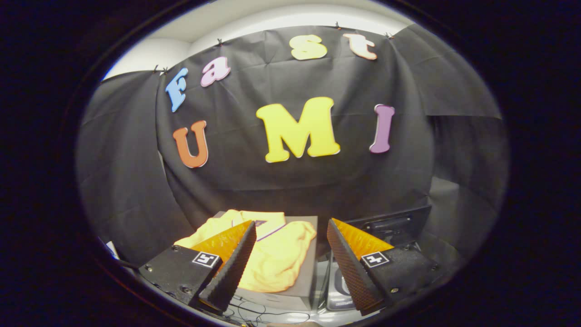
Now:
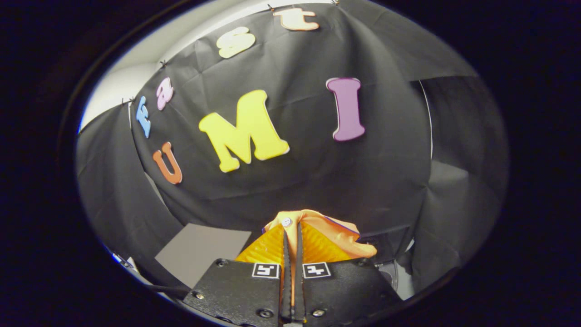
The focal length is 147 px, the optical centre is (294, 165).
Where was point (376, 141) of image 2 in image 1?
[395, 158]
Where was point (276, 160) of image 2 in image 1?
[323, 158]
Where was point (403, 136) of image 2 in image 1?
[414, 156]
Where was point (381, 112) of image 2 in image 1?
[403, 137]
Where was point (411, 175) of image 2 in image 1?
[415, 186]
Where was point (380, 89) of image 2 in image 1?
[406, 120]
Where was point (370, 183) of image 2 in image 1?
[386, 187]
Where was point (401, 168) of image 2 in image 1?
[410, 179]
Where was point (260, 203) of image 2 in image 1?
[294, 194]
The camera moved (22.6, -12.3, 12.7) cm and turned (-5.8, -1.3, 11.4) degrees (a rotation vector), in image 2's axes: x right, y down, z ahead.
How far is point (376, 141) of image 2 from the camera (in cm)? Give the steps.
In image 1: (395, 158)
Lens distortion: too large to triangulate
Depth by eye ≈ 51.1 cm
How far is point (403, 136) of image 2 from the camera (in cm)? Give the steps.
In image 1: (414, 156)
Lens distortion: too large to triangulate
Depth by eye ≈ 46.0 cm
